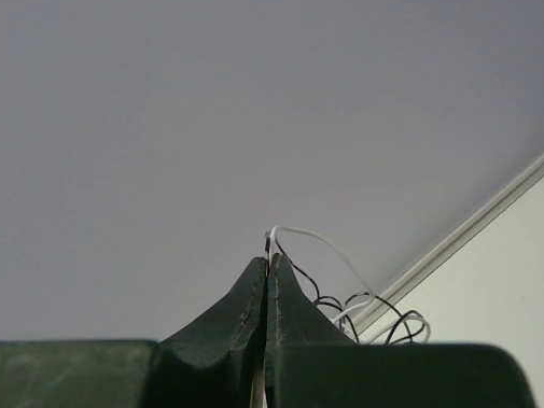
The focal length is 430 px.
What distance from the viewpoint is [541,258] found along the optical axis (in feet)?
1.79

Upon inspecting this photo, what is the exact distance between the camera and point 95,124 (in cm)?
51.4

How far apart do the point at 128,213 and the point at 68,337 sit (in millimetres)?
239

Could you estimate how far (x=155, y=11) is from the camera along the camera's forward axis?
470mm

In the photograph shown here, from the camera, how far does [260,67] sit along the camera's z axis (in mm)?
518

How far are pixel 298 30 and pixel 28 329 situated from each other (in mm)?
570

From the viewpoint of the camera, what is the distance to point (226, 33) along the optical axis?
0.49 m

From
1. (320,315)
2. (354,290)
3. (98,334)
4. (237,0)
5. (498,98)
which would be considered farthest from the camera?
(354,290)

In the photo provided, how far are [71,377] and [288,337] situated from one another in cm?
5.1

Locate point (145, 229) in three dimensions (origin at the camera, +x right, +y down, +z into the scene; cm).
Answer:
(-17.4, 3.6, 59.3)

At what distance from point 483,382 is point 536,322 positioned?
579 mm

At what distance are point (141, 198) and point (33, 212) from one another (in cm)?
13.5

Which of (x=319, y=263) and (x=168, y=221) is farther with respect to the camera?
(x=319, y=263)

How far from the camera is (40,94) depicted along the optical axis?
1.596 ft

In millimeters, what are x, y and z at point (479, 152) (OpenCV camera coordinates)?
(313, -78, 630)

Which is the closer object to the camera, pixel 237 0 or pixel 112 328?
pixel 237 0

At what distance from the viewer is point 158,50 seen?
0.49 metres

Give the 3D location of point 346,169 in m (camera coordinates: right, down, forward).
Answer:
(0.106, -0.049, 0.604)

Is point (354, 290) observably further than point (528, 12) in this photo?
Yes

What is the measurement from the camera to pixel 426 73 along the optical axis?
1.833 feet

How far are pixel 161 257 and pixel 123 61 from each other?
0.27 meters

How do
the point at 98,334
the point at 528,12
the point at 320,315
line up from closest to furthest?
1. the point at 320,315
2. the point at 528,12
3. the point at 98,334

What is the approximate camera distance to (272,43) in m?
0.51
